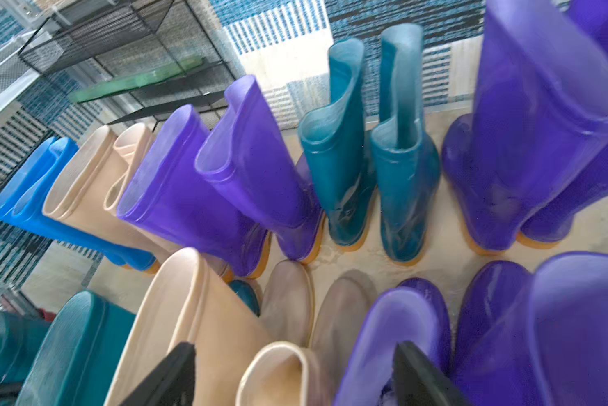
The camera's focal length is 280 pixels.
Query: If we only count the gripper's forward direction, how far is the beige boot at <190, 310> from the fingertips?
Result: 8.8 cm
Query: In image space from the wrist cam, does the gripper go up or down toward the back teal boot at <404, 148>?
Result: up
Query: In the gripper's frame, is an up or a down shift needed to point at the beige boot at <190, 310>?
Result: down
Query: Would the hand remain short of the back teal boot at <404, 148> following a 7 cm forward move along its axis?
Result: yes
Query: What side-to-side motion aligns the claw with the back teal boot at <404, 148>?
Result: right: 8.8 cm
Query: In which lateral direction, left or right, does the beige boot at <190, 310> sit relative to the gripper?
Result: left
